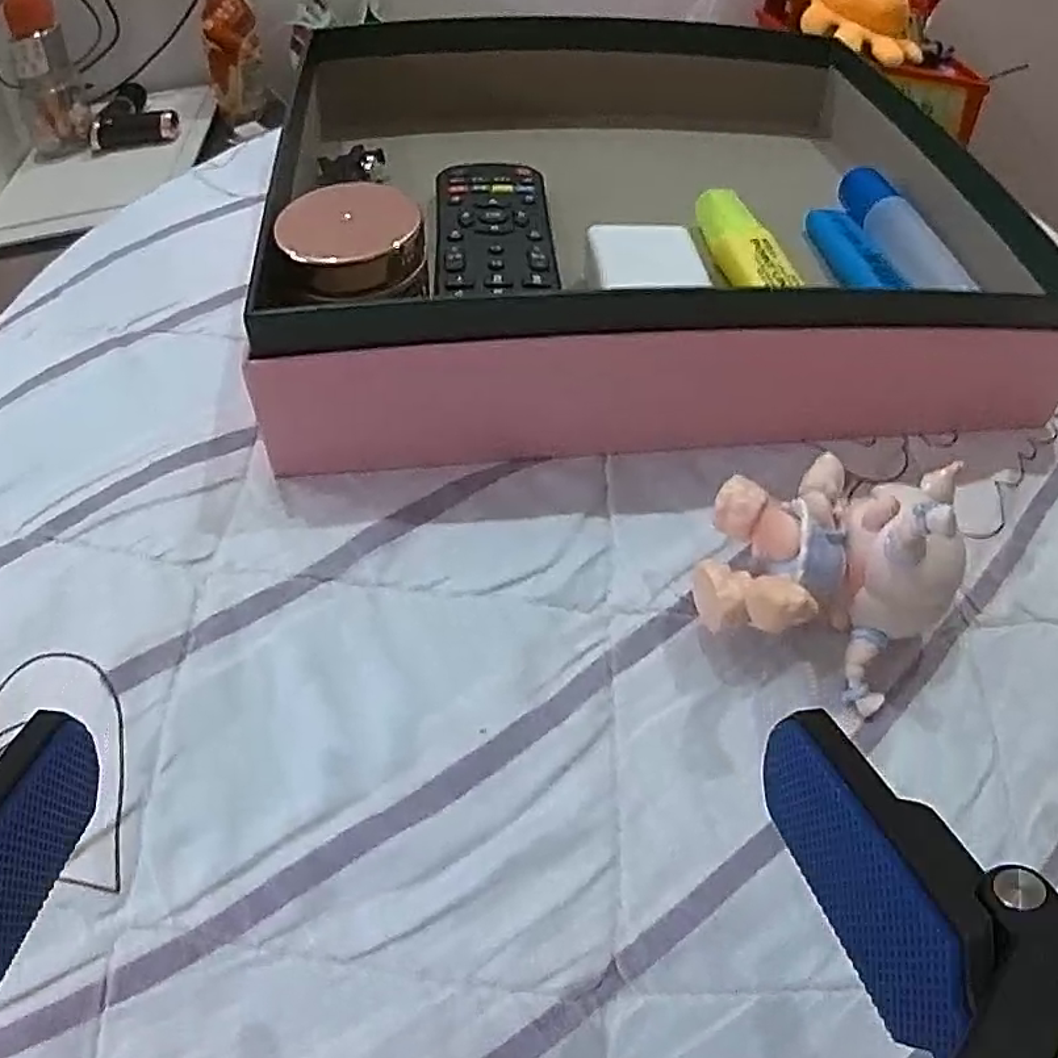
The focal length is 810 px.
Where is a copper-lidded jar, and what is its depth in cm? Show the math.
Pixel: (351, 238)
Edge pixels: (276, 246), (424, 236)
Apparent span = √((424 - 276)² + (246 - 236)²) = 148 px
Actual span ≈ 4.3 cm
Depth = focal length · actual span / apparent span = 810 · 4.3 / 148 = 23.5 cm
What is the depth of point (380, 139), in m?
0.371
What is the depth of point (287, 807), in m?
0.172
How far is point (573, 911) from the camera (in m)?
0.154
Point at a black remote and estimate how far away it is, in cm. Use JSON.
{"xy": [490, 209], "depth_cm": 29.7}
